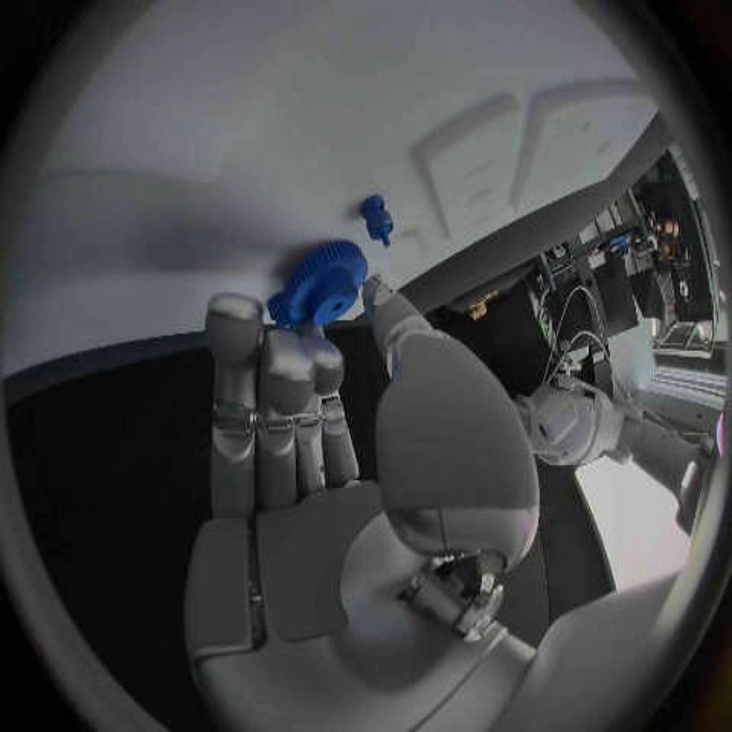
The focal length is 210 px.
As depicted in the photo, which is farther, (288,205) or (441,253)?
(441,253)

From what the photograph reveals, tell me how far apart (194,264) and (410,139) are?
11.0 cm

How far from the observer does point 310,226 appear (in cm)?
9.7

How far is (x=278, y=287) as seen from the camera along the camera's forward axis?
138 mm

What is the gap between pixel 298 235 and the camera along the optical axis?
0.327 ft

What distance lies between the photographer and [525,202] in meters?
0.134

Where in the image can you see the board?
(231, 138)

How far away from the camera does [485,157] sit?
7.9 cm

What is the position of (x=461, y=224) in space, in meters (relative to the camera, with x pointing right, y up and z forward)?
(0.089, 0.100, 0.154)

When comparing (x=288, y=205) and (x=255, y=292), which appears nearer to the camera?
(x=288, y=205)

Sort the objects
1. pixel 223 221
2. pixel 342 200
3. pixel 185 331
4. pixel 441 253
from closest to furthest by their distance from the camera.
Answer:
pixel 223 221 → pixel 342 200 → pixel 185 331 → pixel 441 253

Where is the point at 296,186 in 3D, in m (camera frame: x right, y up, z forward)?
(-0.027, 0.059, 0.070)

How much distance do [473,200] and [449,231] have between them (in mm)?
39

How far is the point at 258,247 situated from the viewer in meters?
0.093

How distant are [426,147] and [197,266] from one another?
0.390 ft

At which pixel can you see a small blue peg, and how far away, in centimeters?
(377, 218), 9.5 centimeters

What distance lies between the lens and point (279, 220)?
83 millimetres

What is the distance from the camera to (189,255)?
0.070m

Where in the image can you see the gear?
(317, 284)

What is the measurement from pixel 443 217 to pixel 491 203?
0.047 metres
